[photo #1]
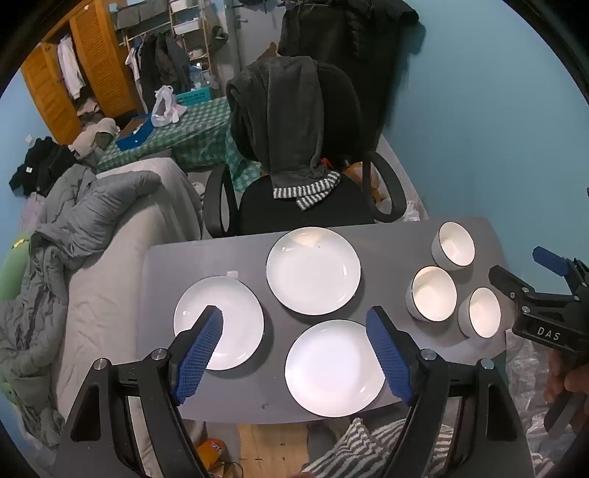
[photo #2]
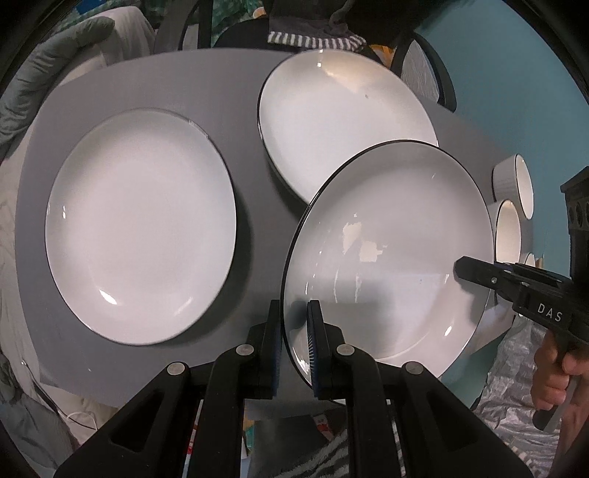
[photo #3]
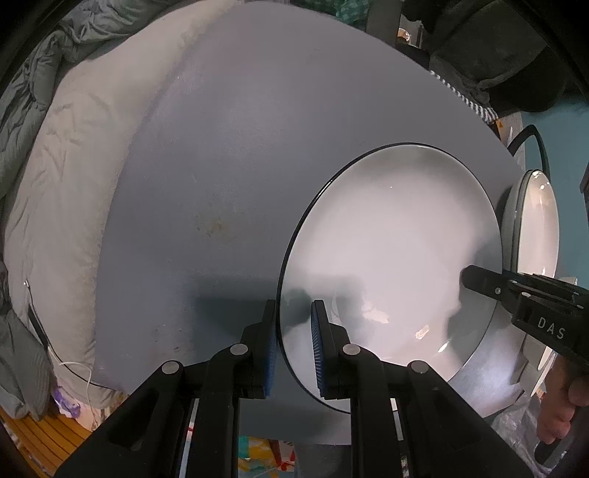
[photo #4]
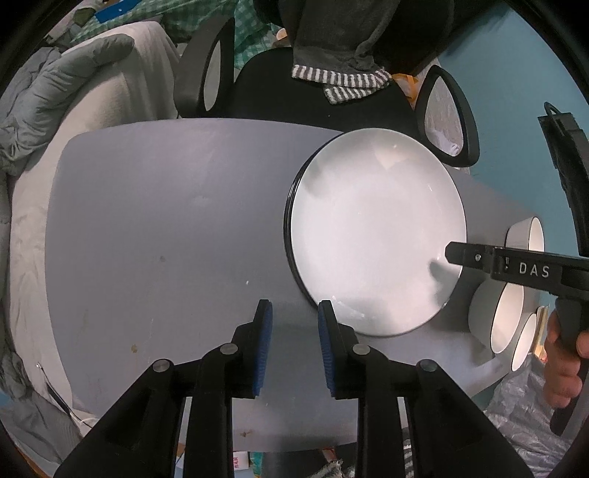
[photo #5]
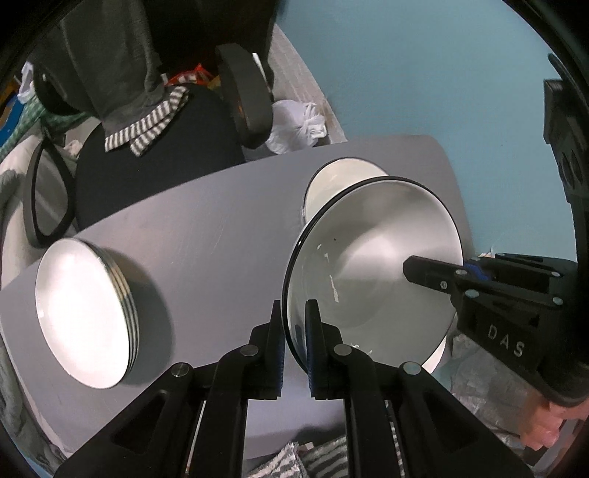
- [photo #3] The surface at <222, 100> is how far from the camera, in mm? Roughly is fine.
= 119
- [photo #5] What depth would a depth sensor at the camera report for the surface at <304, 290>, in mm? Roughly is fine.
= 135
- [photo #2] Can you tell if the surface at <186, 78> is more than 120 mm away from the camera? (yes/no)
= Yes
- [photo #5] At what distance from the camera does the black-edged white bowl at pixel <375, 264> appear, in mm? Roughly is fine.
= 145
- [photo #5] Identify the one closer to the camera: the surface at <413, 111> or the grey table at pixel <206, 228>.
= grey table at pixel <206, 228>
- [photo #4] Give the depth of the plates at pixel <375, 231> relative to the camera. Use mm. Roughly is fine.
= 189
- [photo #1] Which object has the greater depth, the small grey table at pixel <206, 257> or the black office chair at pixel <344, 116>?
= black office chair
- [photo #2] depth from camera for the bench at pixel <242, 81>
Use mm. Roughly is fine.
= 161
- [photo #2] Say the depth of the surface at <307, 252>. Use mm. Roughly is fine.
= 124
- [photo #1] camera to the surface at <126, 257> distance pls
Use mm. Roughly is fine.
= 712
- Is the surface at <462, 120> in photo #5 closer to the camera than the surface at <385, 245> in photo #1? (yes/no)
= Yes
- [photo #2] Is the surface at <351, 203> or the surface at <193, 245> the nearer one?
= surface at <351, 203>
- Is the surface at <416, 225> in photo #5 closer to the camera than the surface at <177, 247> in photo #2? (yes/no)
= Yes
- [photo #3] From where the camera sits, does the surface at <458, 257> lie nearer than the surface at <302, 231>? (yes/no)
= No
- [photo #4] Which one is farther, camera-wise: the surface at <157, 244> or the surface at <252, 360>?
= surface at <157, 244>
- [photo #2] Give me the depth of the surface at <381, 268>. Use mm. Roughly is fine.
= 148
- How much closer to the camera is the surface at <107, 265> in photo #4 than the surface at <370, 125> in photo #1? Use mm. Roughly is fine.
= 846
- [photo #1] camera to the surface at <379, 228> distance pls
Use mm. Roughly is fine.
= 484
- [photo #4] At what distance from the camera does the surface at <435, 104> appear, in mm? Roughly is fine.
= 666
